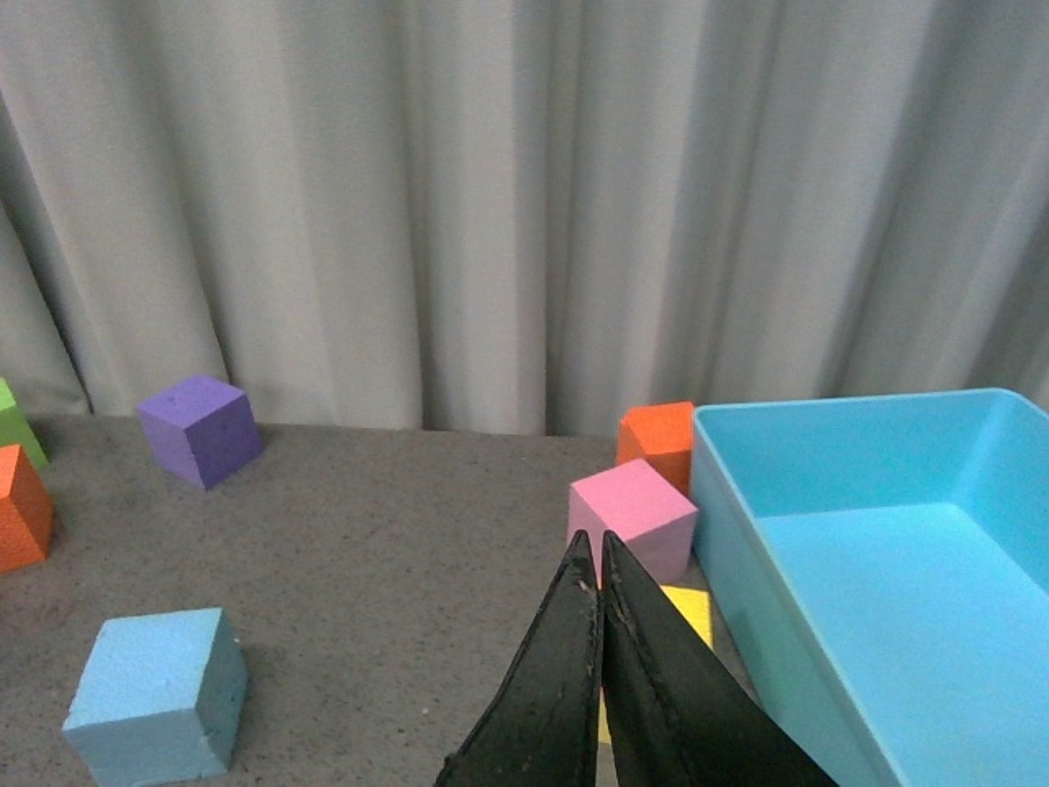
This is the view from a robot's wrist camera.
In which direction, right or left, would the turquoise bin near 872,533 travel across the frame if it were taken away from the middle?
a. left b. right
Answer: b
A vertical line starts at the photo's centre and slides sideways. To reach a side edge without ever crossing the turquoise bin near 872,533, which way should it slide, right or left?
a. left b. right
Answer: a
